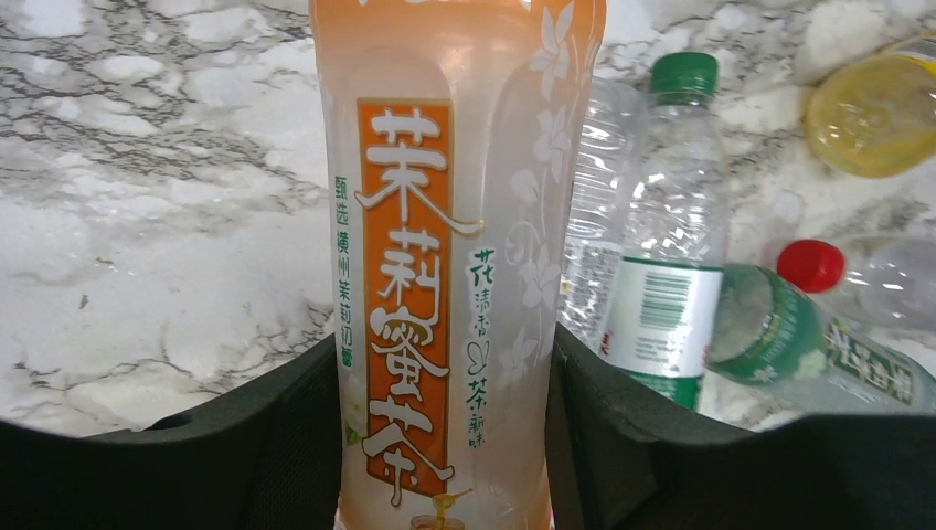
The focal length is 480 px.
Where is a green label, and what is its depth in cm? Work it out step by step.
Position in the image: (782, 356)
Endpoints: (763, 385), (781, 278)
Size in the image = √((781 - 763)² + (385 - 278)²) = 109 px
Actual size ≈ 5.8 cm
Depth = focal length · actual size / size in the image = 480 · 5.8 / 109 = 25.5 cm
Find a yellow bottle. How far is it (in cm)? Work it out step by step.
Position in the image: (872, 104)
Endpoints: (870, 57), (870, 177)
Size in the image = 177 - 57 = 120 px
Actual size ≈ 6.6 cm
Depth = focal length · actual size / size in the image = 480 · 6.6 / 120 = 26.4 cm
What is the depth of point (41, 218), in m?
0.195
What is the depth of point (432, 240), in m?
0.089
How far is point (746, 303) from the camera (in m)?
0.250
